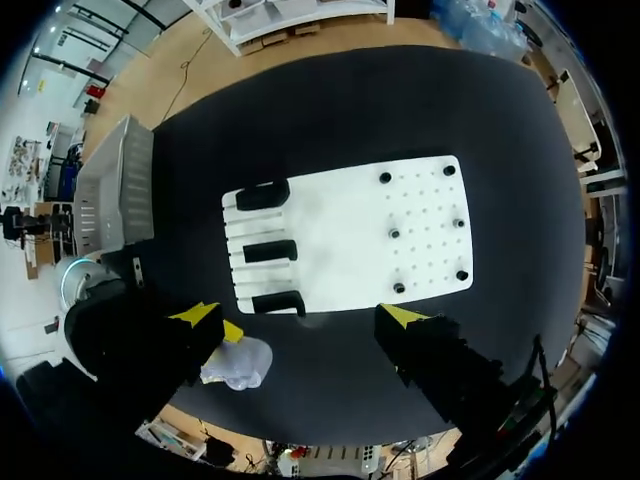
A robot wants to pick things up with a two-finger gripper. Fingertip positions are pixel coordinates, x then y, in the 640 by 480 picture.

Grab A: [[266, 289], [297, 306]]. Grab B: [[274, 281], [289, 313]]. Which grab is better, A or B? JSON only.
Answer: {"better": "B", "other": "too_narrow"}

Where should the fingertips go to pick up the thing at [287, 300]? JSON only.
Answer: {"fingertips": [[280, 281], [285, 315]]}

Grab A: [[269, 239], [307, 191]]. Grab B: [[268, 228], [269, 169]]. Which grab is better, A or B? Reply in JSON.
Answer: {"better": "B", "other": "slips"}

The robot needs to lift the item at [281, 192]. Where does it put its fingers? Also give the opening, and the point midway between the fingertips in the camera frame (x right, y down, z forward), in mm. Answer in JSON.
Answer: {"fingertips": [[266, 178], [270, 219]], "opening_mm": 47, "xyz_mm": [-43, -39, 233]}

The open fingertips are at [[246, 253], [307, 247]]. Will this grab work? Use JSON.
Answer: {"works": true}

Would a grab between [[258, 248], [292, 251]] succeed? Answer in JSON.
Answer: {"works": false, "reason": "too_narrow"}

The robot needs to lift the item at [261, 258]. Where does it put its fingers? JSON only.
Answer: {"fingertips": [[272, 231], [277, 267]]}

